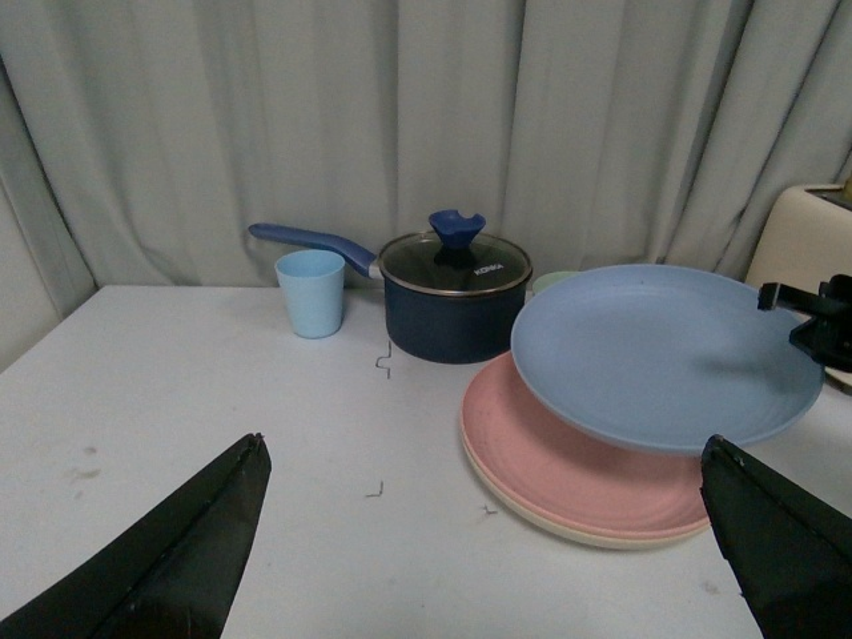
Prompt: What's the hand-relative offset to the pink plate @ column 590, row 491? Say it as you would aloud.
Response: Five inches to the right, then ten inches down, then eight inches forward.

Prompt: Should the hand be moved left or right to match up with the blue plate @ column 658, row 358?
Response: Right.

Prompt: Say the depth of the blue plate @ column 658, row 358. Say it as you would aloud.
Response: Seventeen inches.

